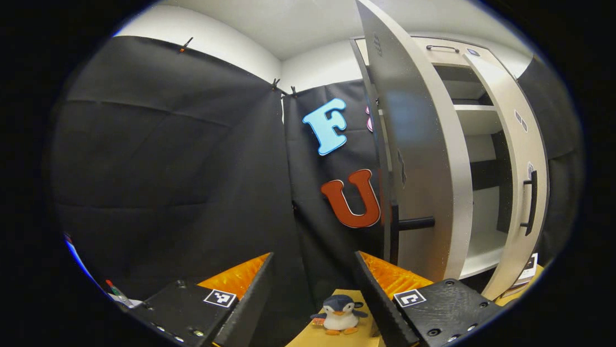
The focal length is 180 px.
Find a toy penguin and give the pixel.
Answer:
[339,313]

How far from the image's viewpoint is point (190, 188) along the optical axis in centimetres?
53.7

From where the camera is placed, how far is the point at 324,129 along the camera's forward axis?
1.008 metres

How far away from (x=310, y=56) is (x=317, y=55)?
8.4 centimetres

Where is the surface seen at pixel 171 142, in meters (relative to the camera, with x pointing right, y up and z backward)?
(-0.477, 0.123, -0.475)

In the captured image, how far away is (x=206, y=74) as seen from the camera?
1.828ft

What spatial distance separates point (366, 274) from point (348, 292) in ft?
2.857

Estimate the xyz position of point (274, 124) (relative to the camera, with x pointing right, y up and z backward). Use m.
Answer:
(-0.195, 0.318, -0.967)

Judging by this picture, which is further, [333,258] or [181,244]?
[333,258]

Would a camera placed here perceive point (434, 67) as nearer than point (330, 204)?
Yes

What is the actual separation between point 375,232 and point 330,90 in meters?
0.997

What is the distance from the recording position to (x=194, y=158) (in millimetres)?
559

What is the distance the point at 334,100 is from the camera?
98.9 centimetres

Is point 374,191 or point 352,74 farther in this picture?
point 352,74

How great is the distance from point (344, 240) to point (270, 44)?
7.020 feet

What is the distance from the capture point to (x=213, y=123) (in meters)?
0.629

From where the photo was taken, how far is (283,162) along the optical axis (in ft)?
3.249

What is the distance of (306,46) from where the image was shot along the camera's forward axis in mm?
1478
